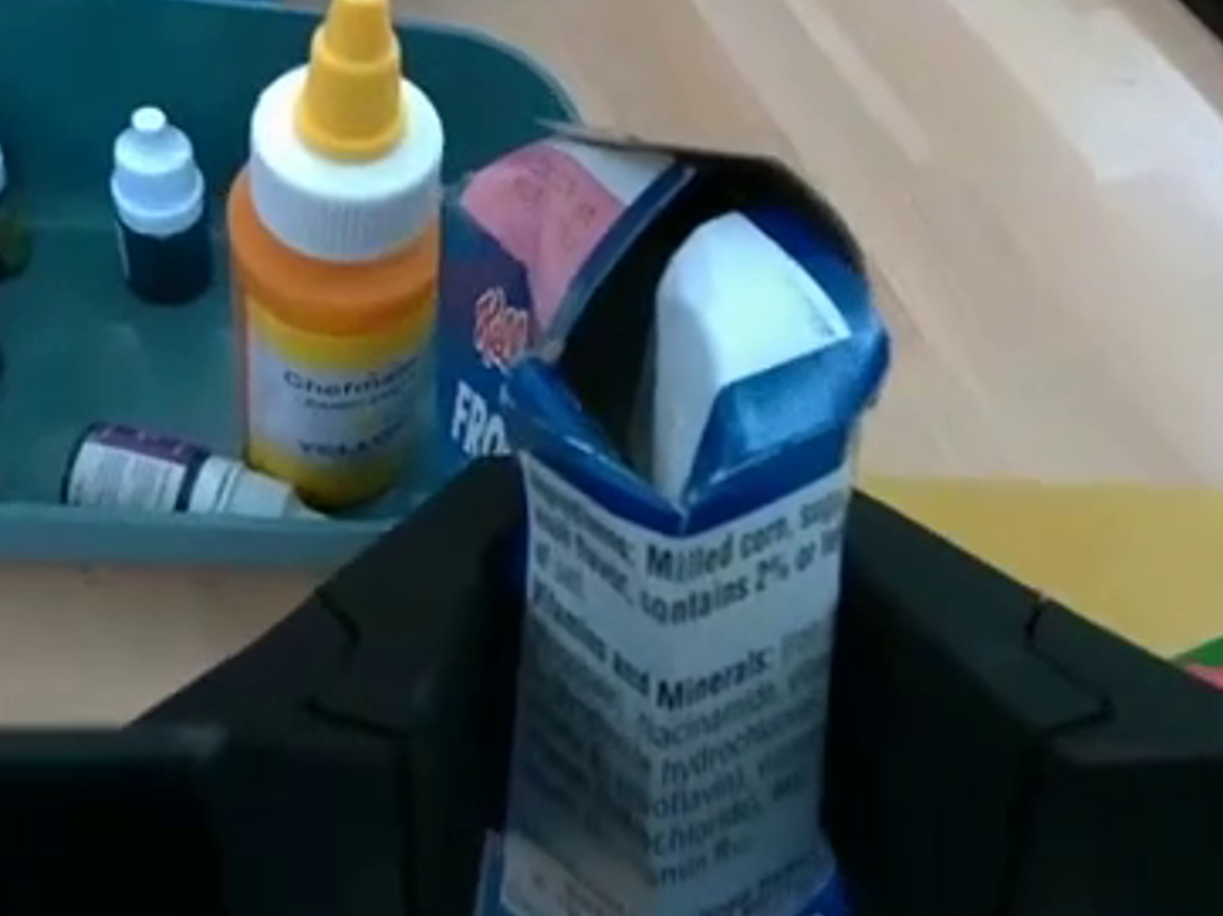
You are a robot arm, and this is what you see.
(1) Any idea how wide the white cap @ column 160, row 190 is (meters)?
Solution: about 0.017 metres
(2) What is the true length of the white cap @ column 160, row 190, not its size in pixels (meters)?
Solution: about 0.025 metres
